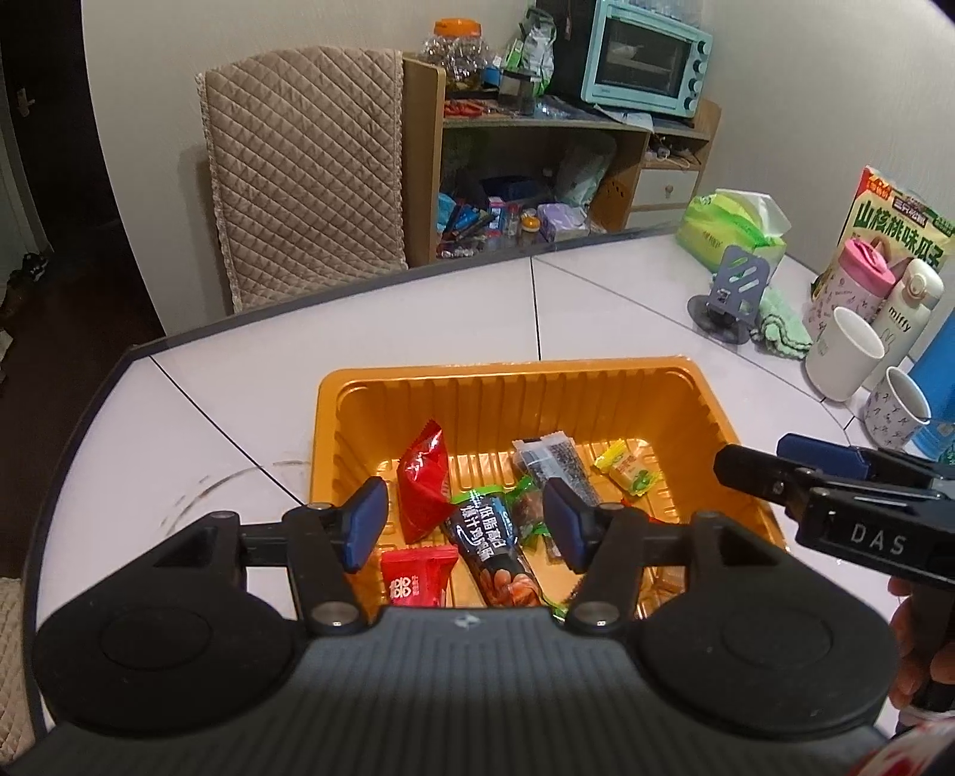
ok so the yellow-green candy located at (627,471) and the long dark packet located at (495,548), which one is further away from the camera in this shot The yellow-green candy.
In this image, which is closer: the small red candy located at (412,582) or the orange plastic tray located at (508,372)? The closer one is the small red candy.
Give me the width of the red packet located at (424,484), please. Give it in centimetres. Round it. I'd estimate 3 centimetres.
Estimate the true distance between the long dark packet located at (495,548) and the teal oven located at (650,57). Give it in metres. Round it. ~1.28 metres
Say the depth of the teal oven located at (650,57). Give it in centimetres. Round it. Depth: 91 centimetres.
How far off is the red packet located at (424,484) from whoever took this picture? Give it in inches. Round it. 10 inches from the camera.
